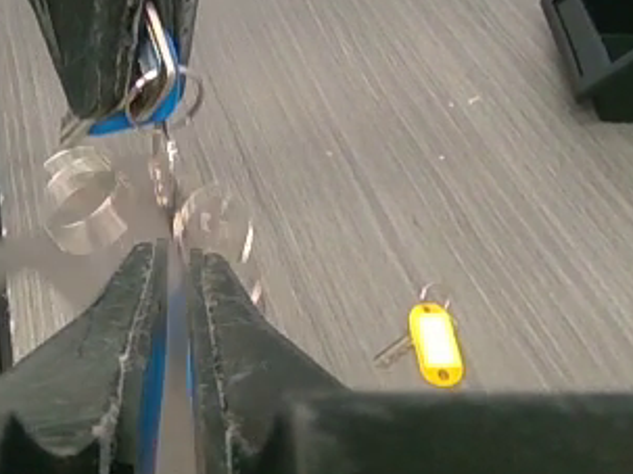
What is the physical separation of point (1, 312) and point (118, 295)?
1.205 ft

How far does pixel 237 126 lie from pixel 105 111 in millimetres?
392

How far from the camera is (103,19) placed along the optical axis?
0.511 feet

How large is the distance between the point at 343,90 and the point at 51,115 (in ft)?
0.68

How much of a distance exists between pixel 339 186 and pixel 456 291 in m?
0.10

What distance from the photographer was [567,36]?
0.59m

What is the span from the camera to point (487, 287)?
48.3 cm

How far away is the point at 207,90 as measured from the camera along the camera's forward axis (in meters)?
0.58

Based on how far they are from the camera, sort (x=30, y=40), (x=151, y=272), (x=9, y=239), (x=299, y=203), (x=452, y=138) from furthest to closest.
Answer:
(x=30, y=40)
(x=452, y=138)
(x=299, y=203)
(x=9, y=239)
(x=151, y=272)

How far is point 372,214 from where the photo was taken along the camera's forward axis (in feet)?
1.68

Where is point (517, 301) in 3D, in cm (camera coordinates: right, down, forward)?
(10.9, 3.5, 47.8)

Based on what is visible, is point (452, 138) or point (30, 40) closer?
point (452, 138)

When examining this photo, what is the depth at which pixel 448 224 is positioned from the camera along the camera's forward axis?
51.1 centimetres

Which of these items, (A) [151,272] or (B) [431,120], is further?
(B) [431,120]

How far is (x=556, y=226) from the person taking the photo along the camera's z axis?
1.696 feet

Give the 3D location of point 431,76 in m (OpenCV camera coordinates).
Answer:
(0.082, -0.117, 0.604)

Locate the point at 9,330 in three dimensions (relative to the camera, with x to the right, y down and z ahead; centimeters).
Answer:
(-17.0, 5.3, 44.0)

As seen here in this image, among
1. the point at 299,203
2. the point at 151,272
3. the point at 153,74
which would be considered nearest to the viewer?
the point at 151,272

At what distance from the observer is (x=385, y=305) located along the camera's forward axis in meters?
0.47

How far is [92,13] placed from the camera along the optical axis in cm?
15.6

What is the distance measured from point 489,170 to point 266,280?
0.17m

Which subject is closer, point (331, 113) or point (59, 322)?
point (59, 322)

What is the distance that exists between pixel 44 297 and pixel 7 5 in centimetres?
30.7
